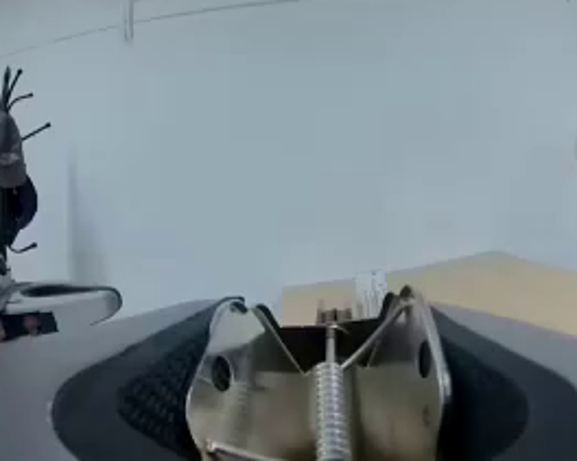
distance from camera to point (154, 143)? In this image, the depth of point (154, 143) is roughly 1.52 meters.
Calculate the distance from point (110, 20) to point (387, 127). The 3D distance between point (110, 20) and point (387, 127) comes to 1.61 meters.
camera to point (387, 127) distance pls From the lens, point (387, 127) is about 1.45 meters away.
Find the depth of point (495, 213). Seen from the camera, point (495, 213) lies at a depth of 1.46 meters.
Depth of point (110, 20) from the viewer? Point (110, 20) has a depth from the camera of 1.47 meters.
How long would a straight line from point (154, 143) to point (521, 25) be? The real-world distance between point (154, 143) and point (521, 25) is approximately 2.10 meters.
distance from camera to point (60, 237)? Point (60, 237) appears at a camera distance of 1.60 meters.
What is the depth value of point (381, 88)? The depth of point (381, 88) is 1.43 meters.
